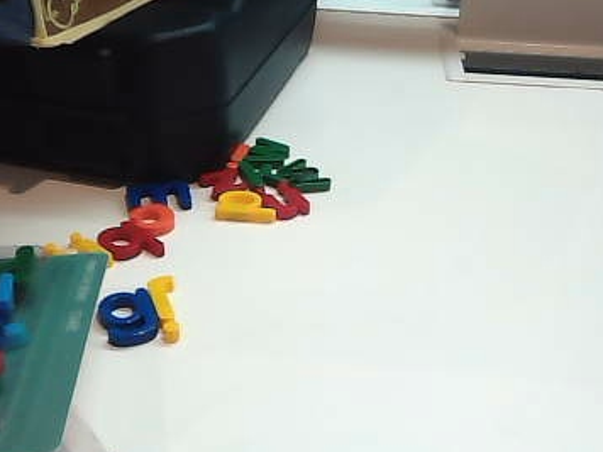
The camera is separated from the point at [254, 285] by 36 centimeters.
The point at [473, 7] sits 65 centimeters from the camera.
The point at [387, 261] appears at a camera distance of 38 centimeters.
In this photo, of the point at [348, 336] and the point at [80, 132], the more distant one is the point at [80, 132].
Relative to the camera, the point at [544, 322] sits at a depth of 34 centimeters.
